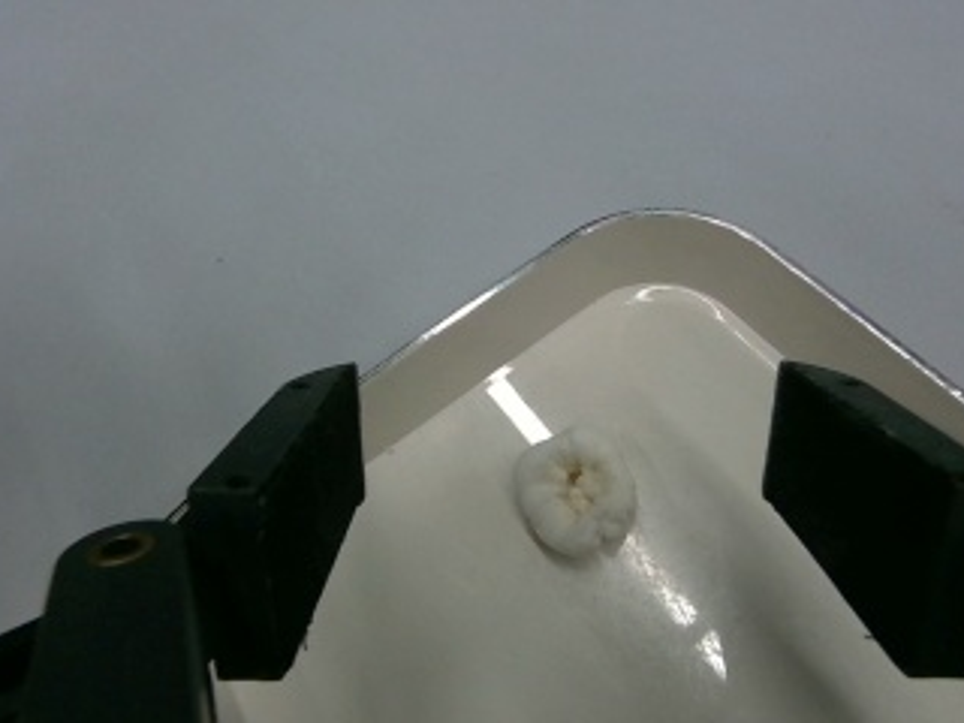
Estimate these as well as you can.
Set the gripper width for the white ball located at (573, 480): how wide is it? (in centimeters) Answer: about 2.0 centimeters
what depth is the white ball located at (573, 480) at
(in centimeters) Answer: about 12.1 centimeters
